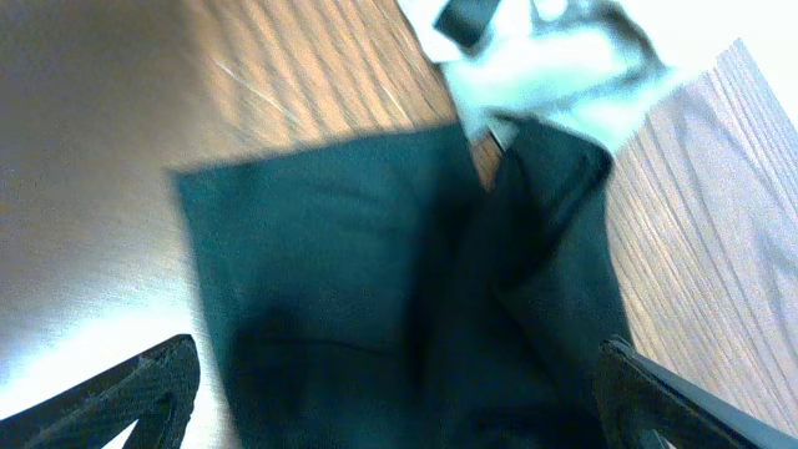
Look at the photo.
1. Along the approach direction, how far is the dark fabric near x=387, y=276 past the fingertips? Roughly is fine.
7 cm
